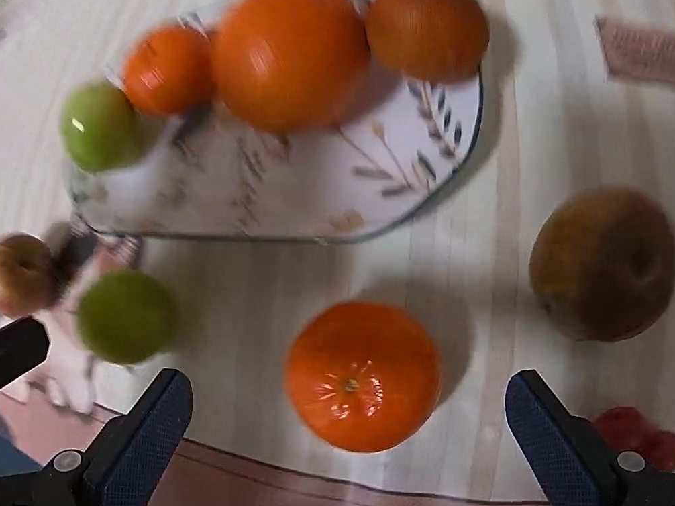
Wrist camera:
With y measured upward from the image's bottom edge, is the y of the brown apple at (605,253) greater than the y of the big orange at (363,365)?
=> Yes
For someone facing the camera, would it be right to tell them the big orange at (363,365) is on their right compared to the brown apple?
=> Yes
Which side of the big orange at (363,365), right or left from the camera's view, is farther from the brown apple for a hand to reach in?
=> Left
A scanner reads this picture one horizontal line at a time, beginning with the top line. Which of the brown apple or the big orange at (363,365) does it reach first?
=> The brown apple
